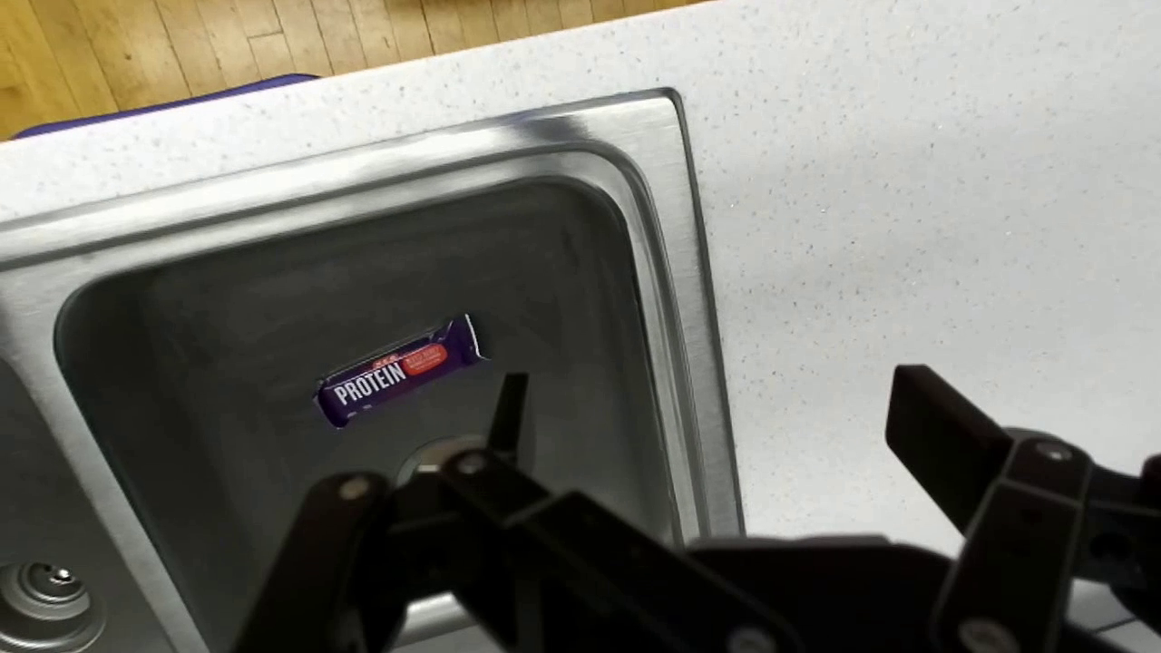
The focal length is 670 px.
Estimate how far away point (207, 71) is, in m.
1.032
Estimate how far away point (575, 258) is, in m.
0.538
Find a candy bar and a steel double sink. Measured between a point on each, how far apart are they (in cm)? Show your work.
Candy bar: pixel (399, 372), depth: about 56.4 cm
Steel double sink: pixel (695, 362), depth: about 47.7 cm
Gap in the image plane: about 23.6 cm
Depth gap = 56.4 - 47.7 = 8.7 cm
Total distance = sqrt(gap in the image plane^2 + depth gap^2) = sqrt(23.6^2 + 8.7^2) = 25.2 cm
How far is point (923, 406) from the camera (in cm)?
14.6
